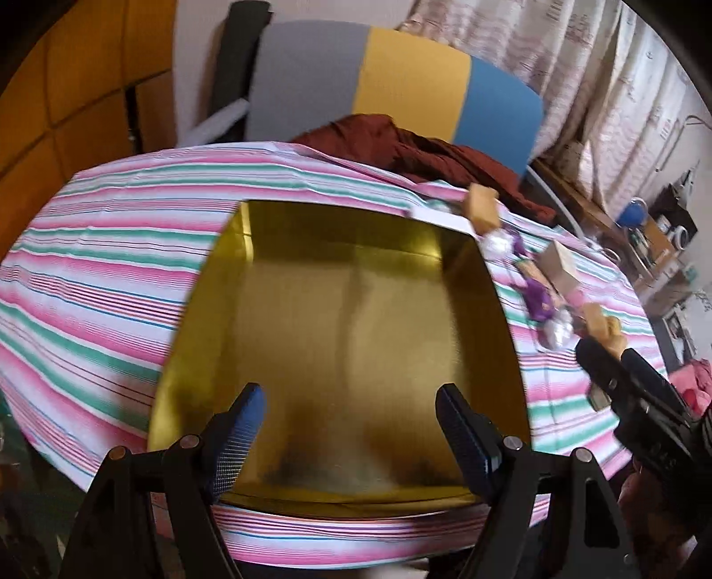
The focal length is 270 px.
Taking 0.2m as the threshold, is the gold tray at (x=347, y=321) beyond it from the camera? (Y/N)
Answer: Y
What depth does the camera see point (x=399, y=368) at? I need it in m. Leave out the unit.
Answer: 0.238
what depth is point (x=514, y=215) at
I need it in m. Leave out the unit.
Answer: 0.478
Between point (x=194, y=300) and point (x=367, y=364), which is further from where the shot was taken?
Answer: point (x=367, y=364)
